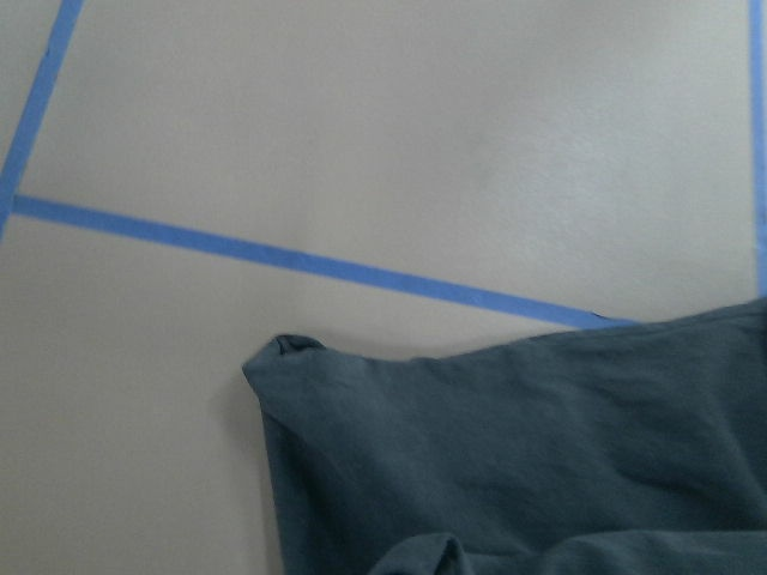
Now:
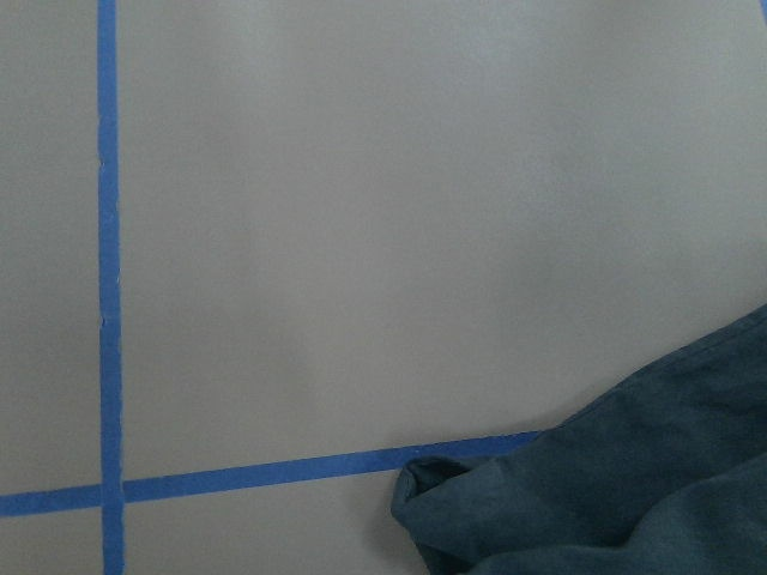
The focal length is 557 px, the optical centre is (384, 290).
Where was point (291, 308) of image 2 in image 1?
[232, 115]
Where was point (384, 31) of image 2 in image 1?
out of view
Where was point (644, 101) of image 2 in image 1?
[643, 28]
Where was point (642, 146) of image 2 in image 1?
[630, 68]
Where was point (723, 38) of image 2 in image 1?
out of view
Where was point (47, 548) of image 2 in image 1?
out of view
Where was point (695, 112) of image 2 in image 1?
[693, 52]
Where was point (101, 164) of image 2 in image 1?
out of view
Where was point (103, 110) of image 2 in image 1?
out of view
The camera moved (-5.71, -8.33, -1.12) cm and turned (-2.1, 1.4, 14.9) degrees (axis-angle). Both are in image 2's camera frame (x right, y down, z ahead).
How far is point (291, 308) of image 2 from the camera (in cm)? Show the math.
Match in image 1: (232, 115)
Lens distortion: small
Corrected for the turn = (232, 115) rotated by (2.1, -1.4, -14.9) degrees = (172, 139)
Shift in y = 139 - 308 = -169 px
Pixels from centre = 139 - 290 = -151 px
Depth = (focal length * move down - pixels from centre * move ahead) / shift = (557 * (-8.33) - (-151) * (-1.12)) / (-169) = (-4639.81 - 169.12) / (-169) = -4808.93 / (-169) = 28.5 cm
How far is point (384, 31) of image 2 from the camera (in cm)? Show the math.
Match in image 1: out of view, so can't triangulate
Depth by eye ~ 32.1 cm
